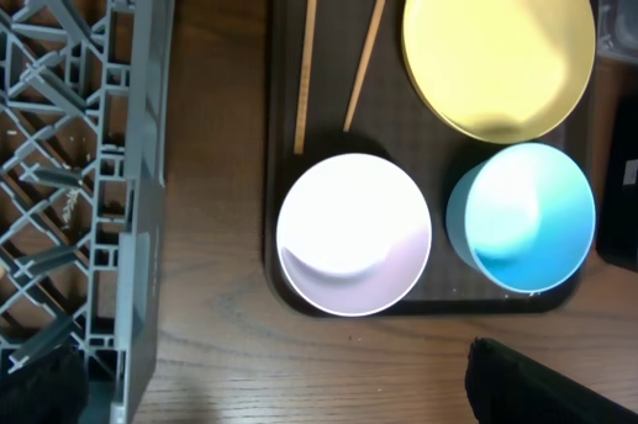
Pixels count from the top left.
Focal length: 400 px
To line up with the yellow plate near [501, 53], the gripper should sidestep right.
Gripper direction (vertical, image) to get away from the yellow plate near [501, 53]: down.
